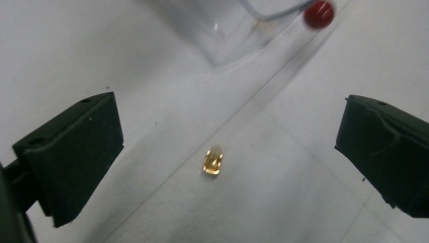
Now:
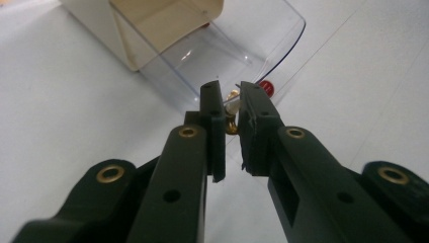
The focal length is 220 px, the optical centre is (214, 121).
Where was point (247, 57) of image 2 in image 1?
out of view
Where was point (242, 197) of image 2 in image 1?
[277, 162]
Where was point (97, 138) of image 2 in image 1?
[75, 73]
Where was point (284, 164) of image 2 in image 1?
on the gripper
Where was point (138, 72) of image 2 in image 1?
out of view
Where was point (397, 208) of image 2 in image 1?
on the gripper
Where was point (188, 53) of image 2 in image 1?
out of view
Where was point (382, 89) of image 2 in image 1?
out of view
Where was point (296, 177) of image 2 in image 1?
on the gripper
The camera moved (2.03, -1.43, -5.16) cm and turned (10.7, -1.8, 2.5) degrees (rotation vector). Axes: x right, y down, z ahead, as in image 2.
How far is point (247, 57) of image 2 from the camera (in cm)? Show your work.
In image 1: out of view, so can't triangulate
Depth by eye: about 24.1 cm
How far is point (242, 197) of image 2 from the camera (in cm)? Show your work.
In image 1: (277, 162)
Lens distortion: small
With the camera's turn undone = (277, 162) rotated by (-10.7, 1.8, -2.5) degrees = (291, 204)
Shift in x = 291 - 242 = 49 px
Pixels from centre = 291 - 214 = 77 px
Depth = (focal length * move right - pixels from centre * move ahead) / shift = (220 * 2.03 - 77 * (-5.16)) / 49 = (446.6 - (-397.32)) / 49 = 843.92 / 49 = 17.2 cm
